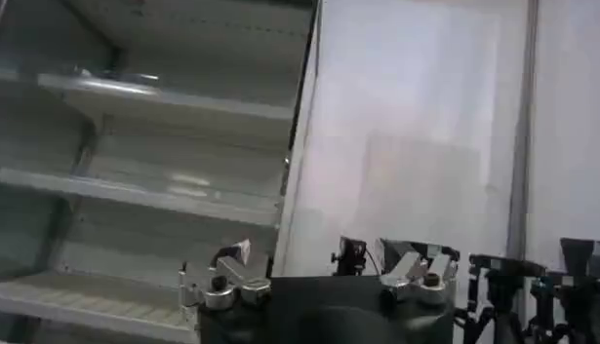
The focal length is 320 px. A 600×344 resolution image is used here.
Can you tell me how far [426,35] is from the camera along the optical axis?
1705 mm

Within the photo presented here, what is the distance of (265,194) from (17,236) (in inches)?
35.42

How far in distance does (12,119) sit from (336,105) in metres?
1.26

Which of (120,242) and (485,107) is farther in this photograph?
(485,107)

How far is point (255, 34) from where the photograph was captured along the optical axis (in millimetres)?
1270

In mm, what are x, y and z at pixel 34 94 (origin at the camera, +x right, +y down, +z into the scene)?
(-918, -269, 1136)

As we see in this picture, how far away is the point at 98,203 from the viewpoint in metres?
1.36

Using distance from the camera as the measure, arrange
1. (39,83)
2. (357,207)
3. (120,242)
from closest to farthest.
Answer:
(39,83) → (120,242) → (357,207)

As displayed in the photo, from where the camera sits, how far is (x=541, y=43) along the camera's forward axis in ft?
5.51

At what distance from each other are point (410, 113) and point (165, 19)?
3.871 ft

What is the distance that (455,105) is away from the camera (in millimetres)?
1637

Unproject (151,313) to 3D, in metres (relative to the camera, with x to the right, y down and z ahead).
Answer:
(-0.466, 0.444, 1.007)

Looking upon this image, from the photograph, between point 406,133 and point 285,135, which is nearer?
point 285,135

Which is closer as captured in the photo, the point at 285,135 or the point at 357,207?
the point at 285,135

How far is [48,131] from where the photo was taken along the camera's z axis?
1.21 meters

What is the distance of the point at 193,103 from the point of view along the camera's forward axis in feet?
3.54

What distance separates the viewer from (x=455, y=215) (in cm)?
155.5

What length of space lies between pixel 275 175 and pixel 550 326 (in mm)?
1074

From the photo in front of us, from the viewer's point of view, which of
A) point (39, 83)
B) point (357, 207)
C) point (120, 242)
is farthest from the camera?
point (357, 207)

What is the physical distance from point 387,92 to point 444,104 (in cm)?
29.7

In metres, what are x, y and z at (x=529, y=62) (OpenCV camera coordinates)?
(1.190, -0.566, 1.647)

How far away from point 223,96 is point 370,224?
0.90m

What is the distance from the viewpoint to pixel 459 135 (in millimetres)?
1613
